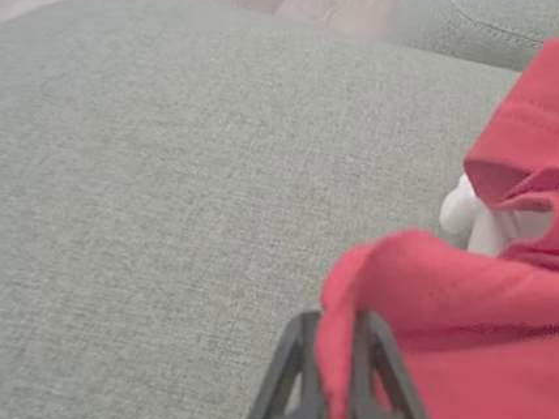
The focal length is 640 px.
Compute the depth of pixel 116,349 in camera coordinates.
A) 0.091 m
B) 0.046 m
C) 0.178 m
C

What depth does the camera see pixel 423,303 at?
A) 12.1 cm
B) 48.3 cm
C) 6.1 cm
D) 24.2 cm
A

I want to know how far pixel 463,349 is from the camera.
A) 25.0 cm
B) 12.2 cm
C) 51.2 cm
B

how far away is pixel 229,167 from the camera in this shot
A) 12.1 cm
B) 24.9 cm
B

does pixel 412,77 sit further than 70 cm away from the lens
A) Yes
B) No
B

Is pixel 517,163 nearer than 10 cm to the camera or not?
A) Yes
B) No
B

